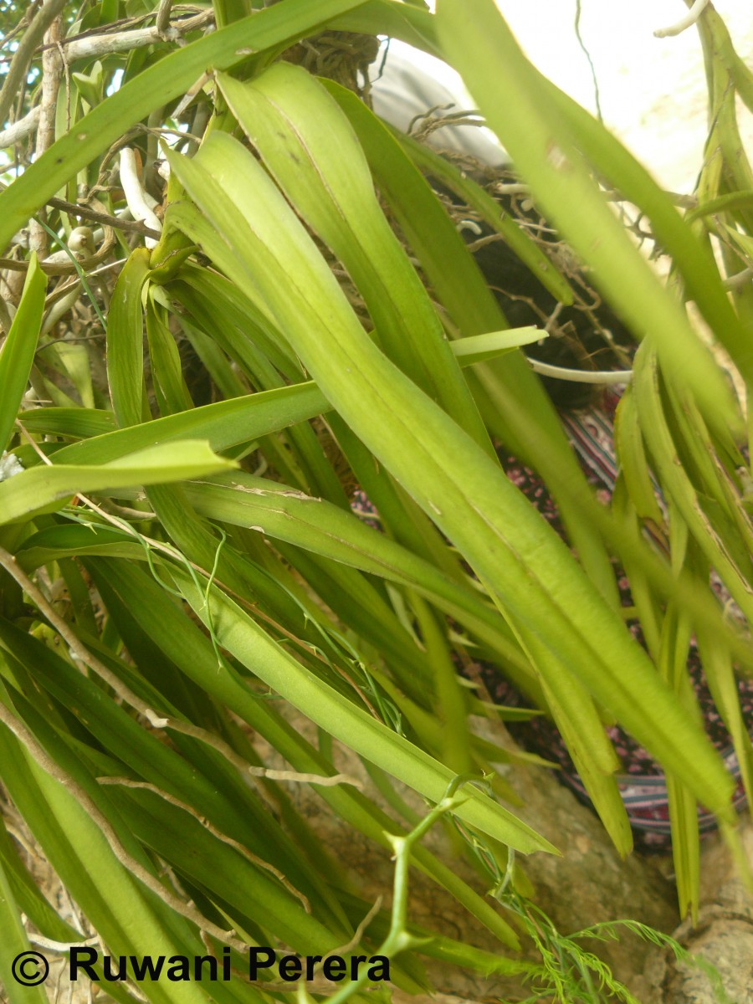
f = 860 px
How broad is the strap-shaped green leaf located at x=421, y=460?
[A] 2.5 centimeters [B] 3.6 centimeters
=> A
How long is the strap-shaped green leaf located at x=421, y=460, measured along its longest visible side?
[A] 28.0 centimeters [B] 15.8 centimeters
=> A
